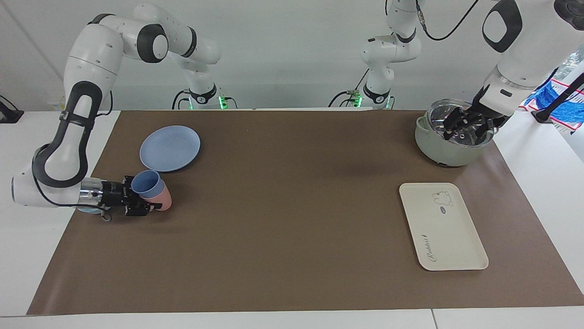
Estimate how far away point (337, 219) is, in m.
0.950
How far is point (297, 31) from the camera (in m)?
1.603
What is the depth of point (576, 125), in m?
2.080
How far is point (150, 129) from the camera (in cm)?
116.9
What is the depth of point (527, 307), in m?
0.806
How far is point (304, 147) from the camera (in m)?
1.131
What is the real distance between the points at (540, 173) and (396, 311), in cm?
82.3
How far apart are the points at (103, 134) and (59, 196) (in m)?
0.504
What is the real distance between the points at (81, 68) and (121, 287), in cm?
60.3
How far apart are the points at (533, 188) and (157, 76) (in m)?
2.020
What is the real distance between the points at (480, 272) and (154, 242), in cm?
101.8
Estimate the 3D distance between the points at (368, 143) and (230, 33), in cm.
104.0
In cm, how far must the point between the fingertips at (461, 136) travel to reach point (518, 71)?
23.9
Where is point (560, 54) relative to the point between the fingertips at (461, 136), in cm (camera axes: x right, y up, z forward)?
0.8, 11.4, -26.8
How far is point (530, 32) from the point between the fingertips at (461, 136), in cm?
29.9
